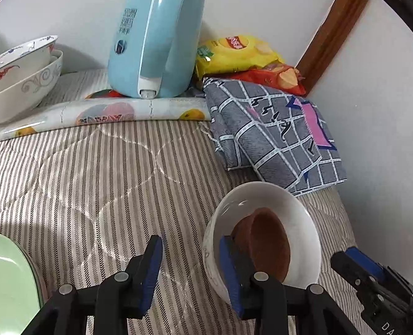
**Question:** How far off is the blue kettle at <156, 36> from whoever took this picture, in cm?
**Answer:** 15.6cm, roughly.

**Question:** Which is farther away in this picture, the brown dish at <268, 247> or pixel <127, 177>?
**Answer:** Looks like pixel <127, 177>.

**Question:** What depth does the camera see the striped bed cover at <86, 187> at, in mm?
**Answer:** The striped bed cover at <86, 187> sits about 172mm away.

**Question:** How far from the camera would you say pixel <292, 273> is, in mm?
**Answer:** 154mm or so.

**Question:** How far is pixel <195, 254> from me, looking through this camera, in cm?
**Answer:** Looks like 17.2cm.

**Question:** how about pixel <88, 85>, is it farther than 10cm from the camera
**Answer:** Yes.

